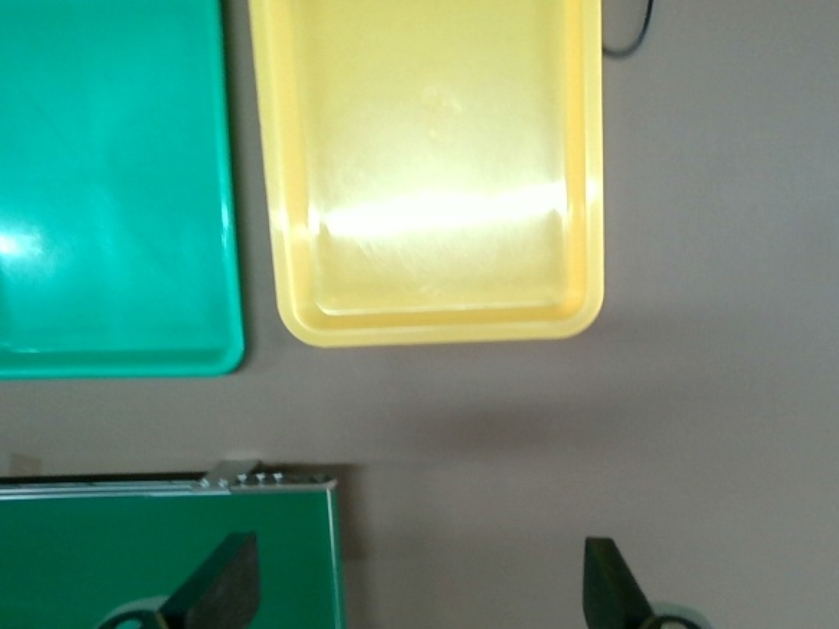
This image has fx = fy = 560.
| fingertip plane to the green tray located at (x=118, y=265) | 33.0 cm |
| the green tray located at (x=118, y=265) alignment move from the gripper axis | left: 28.4 cm and up: 9.4 cm |
